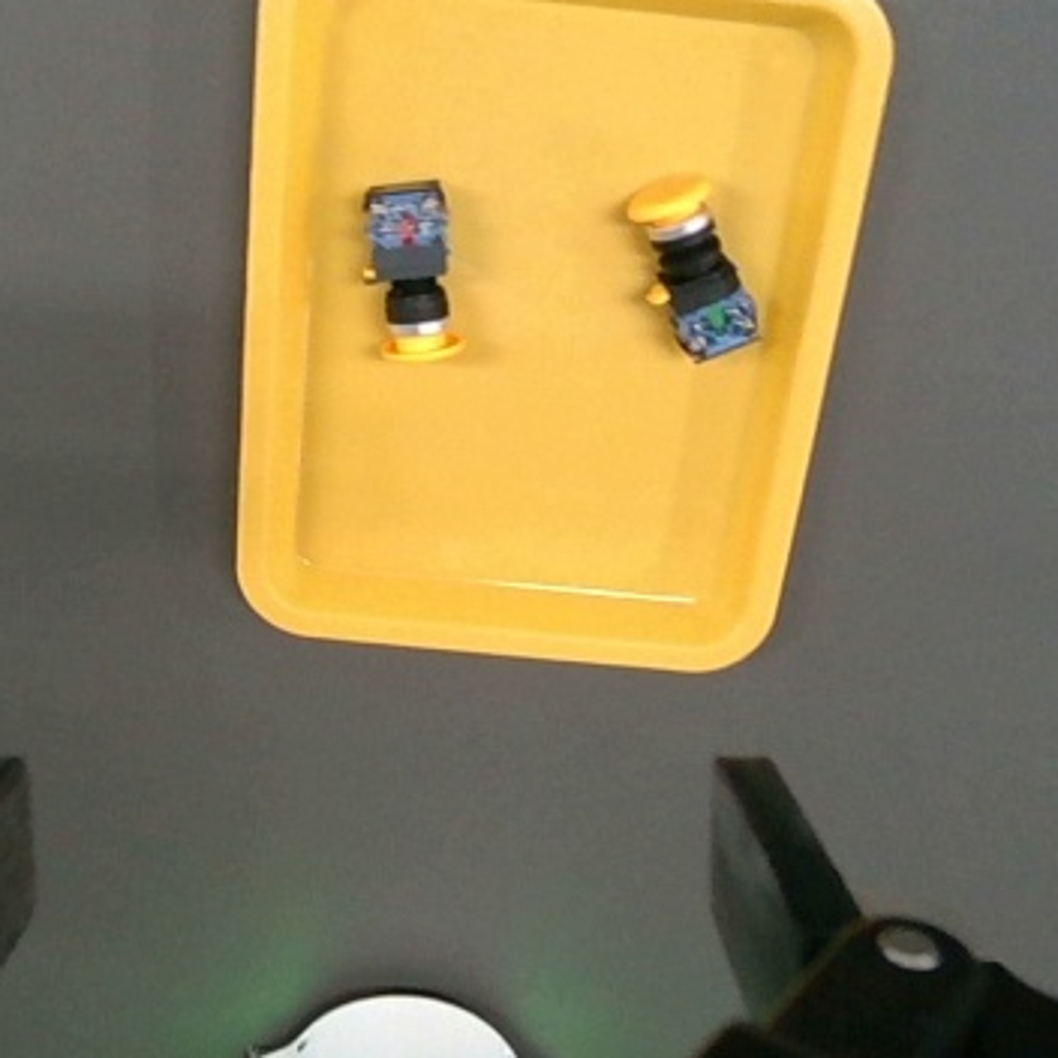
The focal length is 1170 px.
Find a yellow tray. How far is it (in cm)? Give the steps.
Position in the image: (569, 491)
Edge pixels: (251, 272), (834, 330)
Size in pixels = √((834 − 251)² + (330 − 272)²) = 586 px
Physical size ≈ 26.2 cm
Depth = focal length × physical size / size in pixels = 1170 × 26.2 / 586 = 52.3 cm
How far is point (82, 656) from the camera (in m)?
0.62
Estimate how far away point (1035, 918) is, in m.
0.66
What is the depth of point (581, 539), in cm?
58.8
